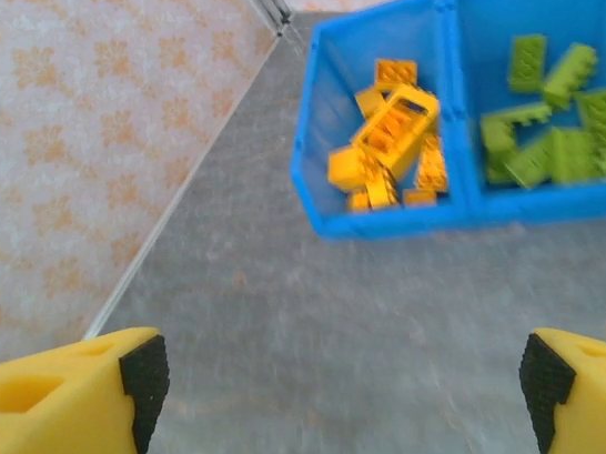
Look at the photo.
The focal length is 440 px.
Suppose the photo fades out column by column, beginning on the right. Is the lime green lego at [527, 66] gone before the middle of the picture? yes
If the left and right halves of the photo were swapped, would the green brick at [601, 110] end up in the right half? no
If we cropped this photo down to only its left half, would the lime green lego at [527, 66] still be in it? no
